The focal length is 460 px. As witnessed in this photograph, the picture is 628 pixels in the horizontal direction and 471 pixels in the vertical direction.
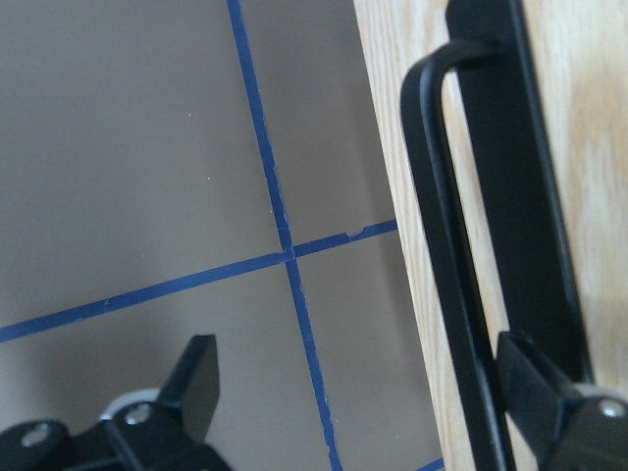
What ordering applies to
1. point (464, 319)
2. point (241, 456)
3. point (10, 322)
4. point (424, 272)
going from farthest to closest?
point (241, 456)
point (10, 322)
point (424, 272)
point (464, 319)

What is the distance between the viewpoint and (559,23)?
0.441 ft

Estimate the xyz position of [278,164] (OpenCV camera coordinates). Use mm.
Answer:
(-36, -56, 372)

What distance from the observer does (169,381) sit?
0.381 feet

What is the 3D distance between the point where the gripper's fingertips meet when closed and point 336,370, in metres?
0.256

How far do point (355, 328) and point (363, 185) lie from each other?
0.126 m

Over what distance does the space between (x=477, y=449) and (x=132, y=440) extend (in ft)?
0.345

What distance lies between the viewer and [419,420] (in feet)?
1.428

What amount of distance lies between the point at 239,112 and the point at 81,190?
0.129 meters

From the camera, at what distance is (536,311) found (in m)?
0.161

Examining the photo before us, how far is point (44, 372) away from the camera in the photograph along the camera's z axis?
32.1 cm

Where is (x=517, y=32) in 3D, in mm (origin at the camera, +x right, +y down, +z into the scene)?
(60, -62, 141)

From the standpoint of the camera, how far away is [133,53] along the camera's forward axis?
0.330m

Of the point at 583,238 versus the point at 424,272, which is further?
the point at 424,272

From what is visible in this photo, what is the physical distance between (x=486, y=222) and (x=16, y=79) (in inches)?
12.33

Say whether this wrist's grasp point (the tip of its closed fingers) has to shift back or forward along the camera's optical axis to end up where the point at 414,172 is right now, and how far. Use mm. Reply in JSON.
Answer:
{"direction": "back", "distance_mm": 20}

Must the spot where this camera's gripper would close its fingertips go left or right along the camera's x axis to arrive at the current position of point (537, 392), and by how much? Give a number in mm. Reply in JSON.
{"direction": "right", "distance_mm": 43}

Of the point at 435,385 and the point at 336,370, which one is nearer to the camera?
the point at 435,385

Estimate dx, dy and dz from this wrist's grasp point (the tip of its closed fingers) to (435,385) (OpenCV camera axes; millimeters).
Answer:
(53, 47, 102)

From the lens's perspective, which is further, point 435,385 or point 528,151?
point 435,385

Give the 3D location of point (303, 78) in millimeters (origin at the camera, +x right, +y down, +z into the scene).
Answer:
(-15, -128, 376)

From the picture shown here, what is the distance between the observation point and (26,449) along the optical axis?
3.46 inches

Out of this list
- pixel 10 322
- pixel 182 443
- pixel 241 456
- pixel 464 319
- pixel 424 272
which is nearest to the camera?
pixel 182 443

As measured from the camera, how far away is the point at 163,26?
1.104 feet

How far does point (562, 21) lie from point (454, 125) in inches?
2.28

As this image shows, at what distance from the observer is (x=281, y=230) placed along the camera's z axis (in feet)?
1.236

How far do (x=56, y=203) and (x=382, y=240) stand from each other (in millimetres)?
257
